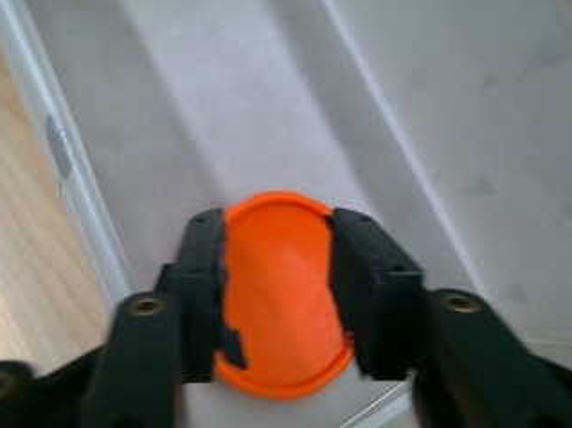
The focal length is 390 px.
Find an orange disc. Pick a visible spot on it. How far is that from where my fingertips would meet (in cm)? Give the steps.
Where the fingertips would meet: at (276, 242), depth ≈ 11.2 cm
Orange disc: at (279, 308), depth ≈ 30.0 cm
Ahead = object depth − fingertip depth = 30.0 − 11.2 = 18.8 cm
Right of the fingertips ≈ 1.8 cm
Down from the fingertips ≈ 6.5 cm
Straight-line distance = √(ahead² + right² + down²) = √(18.8² + 1.8² + 6.5²) = 20.0 cm
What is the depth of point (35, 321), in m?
0.272
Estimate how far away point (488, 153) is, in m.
0.299
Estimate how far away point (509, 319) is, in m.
0.334
